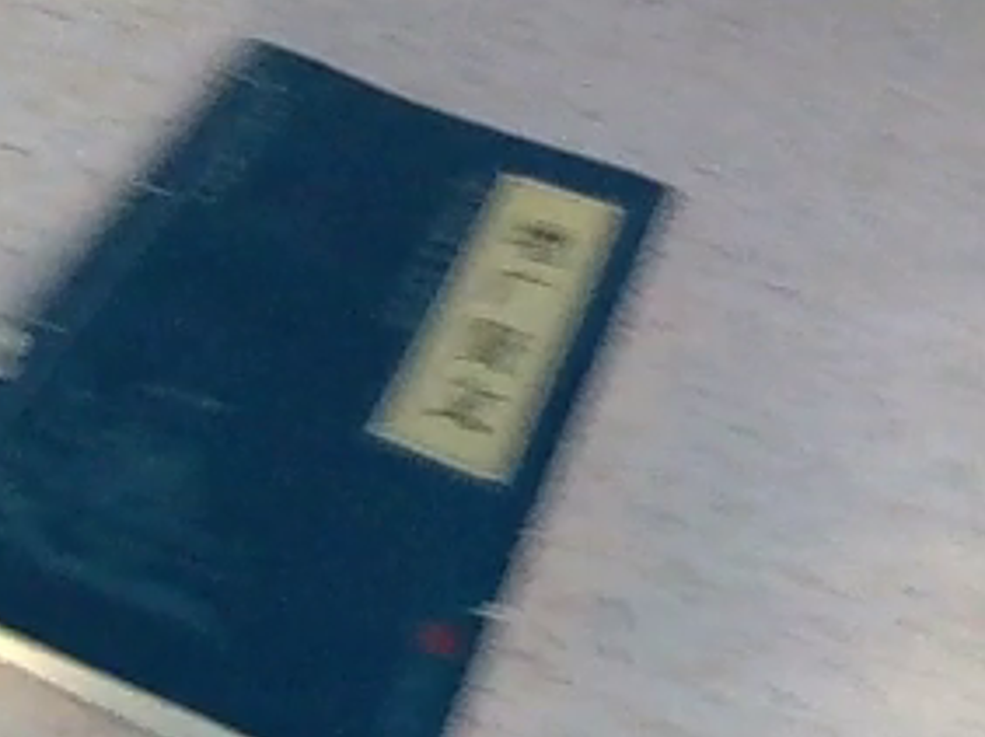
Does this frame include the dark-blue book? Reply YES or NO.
YES

